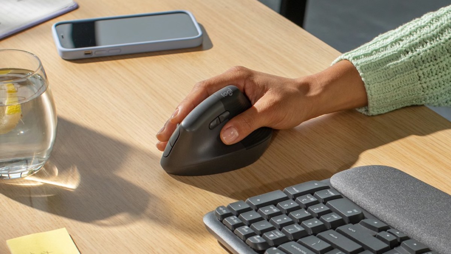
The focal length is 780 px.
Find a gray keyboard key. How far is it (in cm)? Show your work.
Location: (304, 189)
Edges: (284, 192), (328, 185)
Apparent span = √((328 - 284)² + (192 - 185)²) = 45 px
Actual span ≈ 3.4 cm
Depth = focal length · actual span / apparent span = 780 · 3.4 / 45 = 58.9 cm
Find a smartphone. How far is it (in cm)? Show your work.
Location: (126, 35)
Edges: (54, 40), (199, 28)
Apparent span = √((199 - 54)² + (40 - 28)²) = 145 px
Actual span ≈ 14.8 cm
Depth = focal length · actual span / apparent span = 780 · 14.8 / 145 = 79.6 cm
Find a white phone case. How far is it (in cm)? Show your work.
Location: (127, 46)
Edges: (57, 46), (202, 35)
Apparent span = √((202 - 57)² + (46 - 35)²) = 145 px
Actual span ≈ 14.4 cm
Depth = focal length · actual span / apparent span = 780 · 14.4 / 145 = 77.5 cm
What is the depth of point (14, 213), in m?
0.585
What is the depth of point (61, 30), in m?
0.799
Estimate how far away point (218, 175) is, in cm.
64.3
